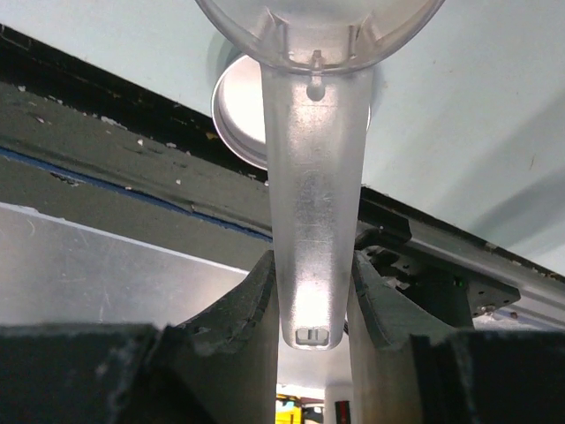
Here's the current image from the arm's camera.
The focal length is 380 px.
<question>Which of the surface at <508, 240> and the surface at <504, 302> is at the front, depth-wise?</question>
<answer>surface at <508, 240></answer>
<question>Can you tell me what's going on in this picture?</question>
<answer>A dark gripper holds a clear plastic utensil by its long handle above a white surface with a worn dark edge, where a round pale object lies.</answer>
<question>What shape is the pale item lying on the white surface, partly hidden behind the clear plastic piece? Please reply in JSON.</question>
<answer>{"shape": "round"}</answer>
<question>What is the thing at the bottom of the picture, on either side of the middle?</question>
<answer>It is a pair of dark gripper fingers.</answer>
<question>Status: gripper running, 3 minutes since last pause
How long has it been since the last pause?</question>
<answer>It has been 3 minutes since the last pause.</answer>
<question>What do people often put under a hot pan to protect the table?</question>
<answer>A trivet</answer>
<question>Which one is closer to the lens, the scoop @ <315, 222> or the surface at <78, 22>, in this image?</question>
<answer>scoop @ <315, 222></answer>
